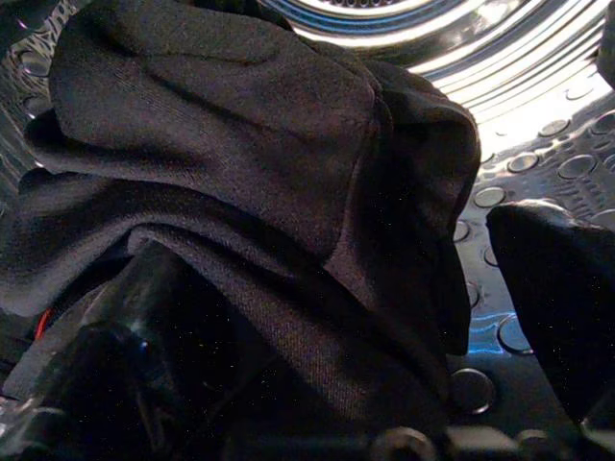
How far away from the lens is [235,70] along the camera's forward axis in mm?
84

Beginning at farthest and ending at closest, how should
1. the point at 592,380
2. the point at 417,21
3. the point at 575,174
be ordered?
the point at 417,21 > the point at 575,174 > the point at 592,380

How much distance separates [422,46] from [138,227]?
0.476 metres

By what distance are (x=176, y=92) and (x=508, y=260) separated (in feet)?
0.273

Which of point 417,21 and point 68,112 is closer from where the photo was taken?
point 68,112

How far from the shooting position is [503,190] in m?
0.348

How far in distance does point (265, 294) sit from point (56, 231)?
5.0 cm

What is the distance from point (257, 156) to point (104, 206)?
0.033 m

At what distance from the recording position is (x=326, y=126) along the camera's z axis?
87mm

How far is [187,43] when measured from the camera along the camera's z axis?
84 millimetres

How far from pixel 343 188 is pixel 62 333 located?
0.230 feet

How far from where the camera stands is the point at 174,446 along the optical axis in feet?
0.197

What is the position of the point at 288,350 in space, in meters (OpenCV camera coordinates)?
(-0.004, 0.023, 0.072)

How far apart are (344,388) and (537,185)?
0.319 metres

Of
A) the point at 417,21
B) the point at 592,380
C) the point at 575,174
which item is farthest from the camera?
the point at 417,21

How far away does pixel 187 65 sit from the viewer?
0.083 meters

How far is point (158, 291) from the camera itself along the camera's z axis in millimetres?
61

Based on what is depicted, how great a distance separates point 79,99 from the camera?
8.4cm

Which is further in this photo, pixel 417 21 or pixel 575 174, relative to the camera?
pixel 417 21

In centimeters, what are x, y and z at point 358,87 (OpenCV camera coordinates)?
(1.2, -3.2, 8.9)

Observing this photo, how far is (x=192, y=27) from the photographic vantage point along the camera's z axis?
0.279 feet

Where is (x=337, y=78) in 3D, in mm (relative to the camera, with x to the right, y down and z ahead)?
(7, -34, 89)

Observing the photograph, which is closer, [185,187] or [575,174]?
[185,187]
